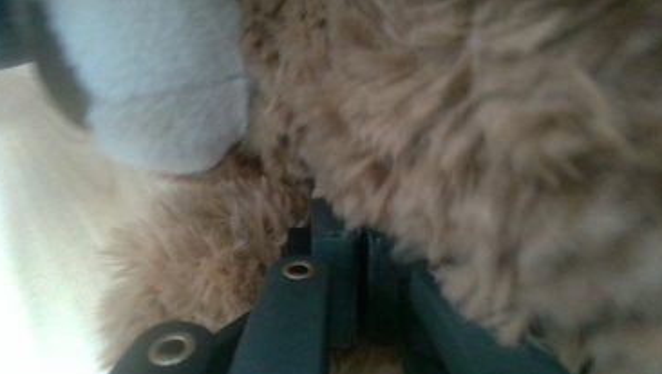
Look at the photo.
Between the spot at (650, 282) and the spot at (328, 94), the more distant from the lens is the spot at (328, 94).
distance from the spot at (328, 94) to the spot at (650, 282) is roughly 2.4 inches
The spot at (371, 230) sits 3.2 inches from the camera.
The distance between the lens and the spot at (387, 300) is 3.1 inches.
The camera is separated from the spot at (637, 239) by 2.2 inches.
